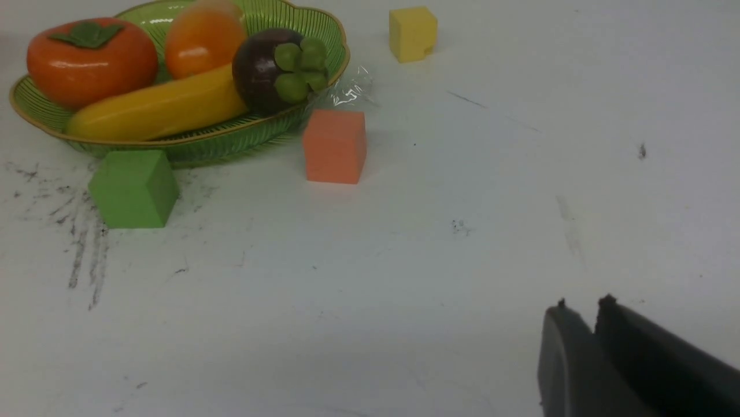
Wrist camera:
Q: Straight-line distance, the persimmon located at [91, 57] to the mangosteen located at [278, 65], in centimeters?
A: about 14.2 cm
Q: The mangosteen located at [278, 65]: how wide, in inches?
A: about 2.7 in
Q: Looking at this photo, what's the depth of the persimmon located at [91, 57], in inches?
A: about 14.9 in
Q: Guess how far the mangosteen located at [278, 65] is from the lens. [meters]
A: about 0.355 m
